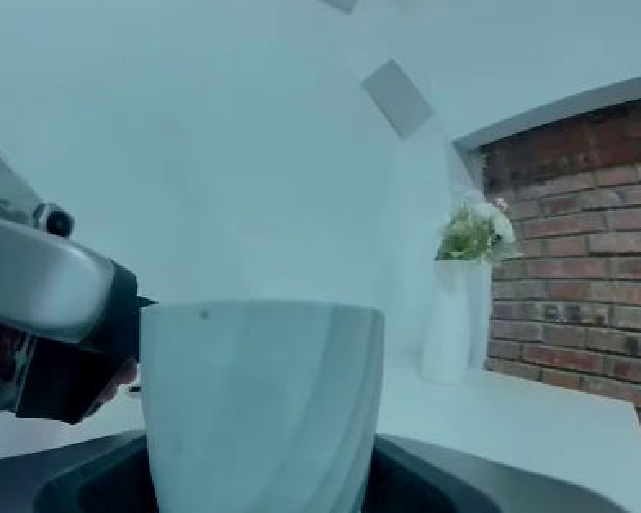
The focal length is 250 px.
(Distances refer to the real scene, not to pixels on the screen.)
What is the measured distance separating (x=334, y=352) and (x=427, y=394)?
1.358ft

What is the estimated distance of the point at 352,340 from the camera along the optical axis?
6.6cm

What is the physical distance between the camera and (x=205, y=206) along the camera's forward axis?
469 mm

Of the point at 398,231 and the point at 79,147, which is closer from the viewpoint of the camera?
the point at 79,147

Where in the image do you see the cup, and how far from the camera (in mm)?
(260,441), 50 mm

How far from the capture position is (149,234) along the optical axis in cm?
40.0

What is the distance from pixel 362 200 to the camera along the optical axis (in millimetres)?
707

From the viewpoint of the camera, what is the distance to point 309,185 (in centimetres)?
61.8

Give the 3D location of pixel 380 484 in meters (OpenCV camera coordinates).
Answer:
(0.027, 0.082, 0.069)

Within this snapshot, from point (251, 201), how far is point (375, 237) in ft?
1.189

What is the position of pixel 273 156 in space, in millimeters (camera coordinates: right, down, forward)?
(-103, -241, 574)

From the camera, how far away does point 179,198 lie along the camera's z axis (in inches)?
17.37

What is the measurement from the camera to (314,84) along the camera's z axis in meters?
0.682

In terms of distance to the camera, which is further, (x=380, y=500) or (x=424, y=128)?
(x=424, y=128)

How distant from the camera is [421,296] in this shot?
716 millimetres

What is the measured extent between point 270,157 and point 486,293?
2.371 ft

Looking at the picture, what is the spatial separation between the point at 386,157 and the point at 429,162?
129mm

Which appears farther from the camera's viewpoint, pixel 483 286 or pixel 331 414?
pixel 483 286
